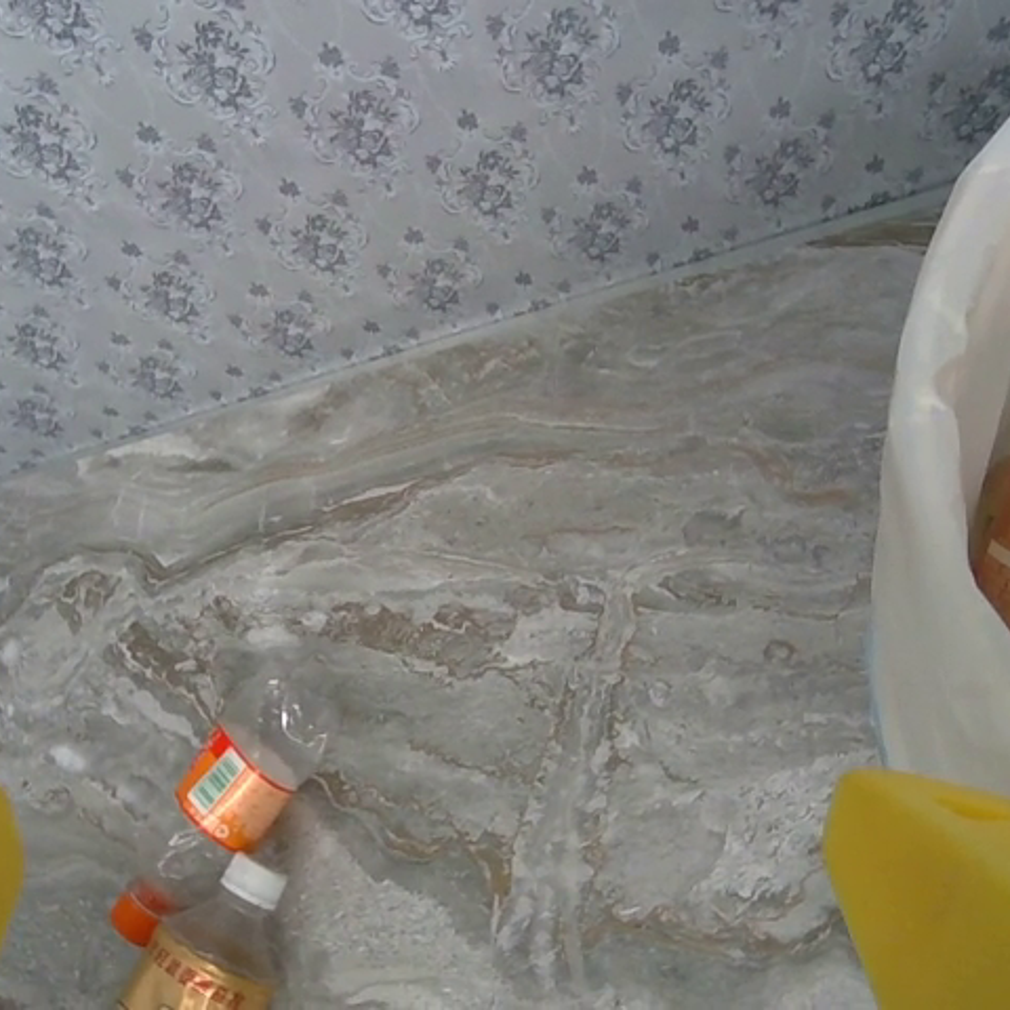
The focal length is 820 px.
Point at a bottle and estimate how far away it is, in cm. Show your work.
Location: (268, 741)
Edges: (168, 914), (301, 682)
Apparent size = √((301 − 168)² + (914 − 682)²) = 267 px
Real size ≈ 13.3 cm
Depth = focal length × real size / apparent size = 820 × 13.3 / 267 = 40.8 cm
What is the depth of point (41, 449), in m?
0.703
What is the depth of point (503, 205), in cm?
52.7
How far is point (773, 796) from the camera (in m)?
0.377
